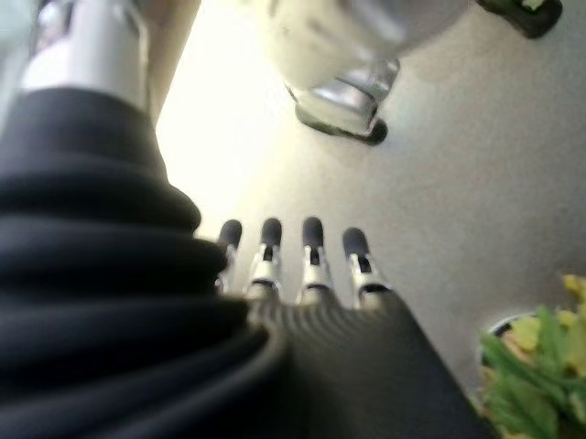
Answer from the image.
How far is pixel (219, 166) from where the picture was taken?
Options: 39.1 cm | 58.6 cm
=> 58.6 cm
